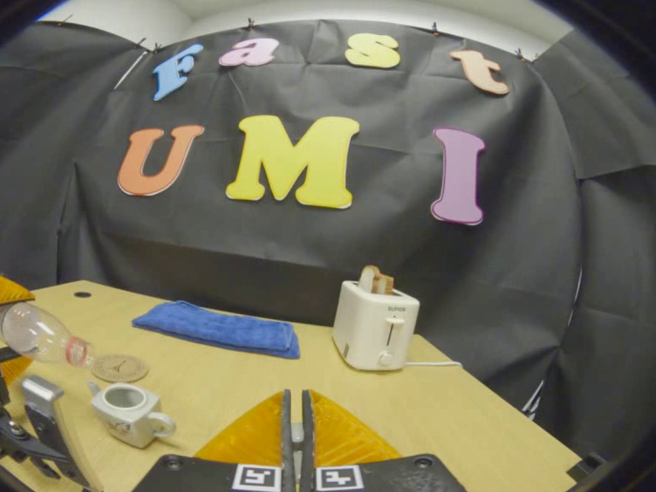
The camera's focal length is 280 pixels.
**Question:** Estimate the camera's range to the lidless teapot at (x=131, y=411).
**Answer:** About 155mm.

**Question:** Which is farther away in this picture, the spot at (x=262, y=328) or the spot at (x=295, y=312)?
**Answer:** I'd go with the spot at (x=295, y=312).

**Question:** For this image, determine the depth of the spot at (x=108, y=107).
**Answer:** The spot at (x=108, y=107) sits about 785mm away.

**Question:** how far away is the spot at (x=459, y=441) from the camera in this shot
**Answer:** Around 245mm.

**Question:** Need depth of the spot at (x=123, y=291) from the camera.
**Answer:** 714mm or so.

**Question:** What's the range from the camera to the spot at (x=431, y=322)?
**Answer:** About 708mm from the camera.

